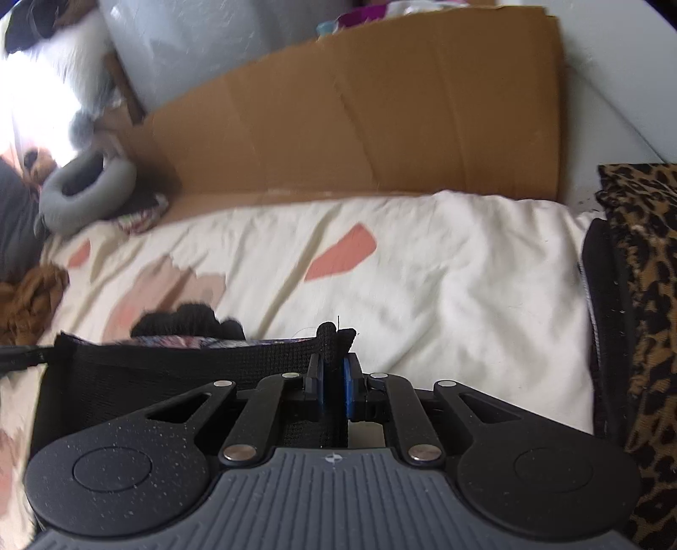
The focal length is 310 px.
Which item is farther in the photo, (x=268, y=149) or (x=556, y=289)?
(x=268, y=149)

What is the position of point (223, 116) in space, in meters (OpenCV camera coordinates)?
(-0.182, -0.278, 0.434)

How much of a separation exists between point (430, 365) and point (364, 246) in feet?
0.463

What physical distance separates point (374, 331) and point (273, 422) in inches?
6.68

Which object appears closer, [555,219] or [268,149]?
[555,219]

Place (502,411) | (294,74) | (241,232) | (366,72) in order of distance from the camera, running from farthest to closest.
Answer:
(241,232) > (294,74) > (366,72) > (502,411)

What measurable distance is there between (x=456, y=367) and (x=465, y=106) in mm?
233

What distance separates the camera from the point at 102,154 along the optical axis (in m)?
0.596

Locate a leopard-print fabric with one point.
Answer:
[643, 296]

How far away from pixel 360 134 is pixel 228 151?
0.886ft

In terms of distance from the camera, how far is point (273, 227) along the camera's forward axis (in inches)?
15.12

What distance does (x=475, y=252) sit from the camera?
0.790ft

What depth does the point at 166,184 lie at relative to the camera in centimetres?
67.7

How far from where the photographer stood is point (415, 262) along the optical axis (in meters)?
0.264

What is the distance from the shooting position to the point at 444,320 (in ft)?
0.718

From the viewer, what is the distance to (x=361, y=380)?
0.334 feet

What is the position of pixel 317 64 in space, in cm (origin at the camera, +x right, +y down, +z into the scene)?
(-2.1, -25.0, 28.8)

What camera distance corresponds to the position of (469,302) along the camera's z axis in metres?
0.218
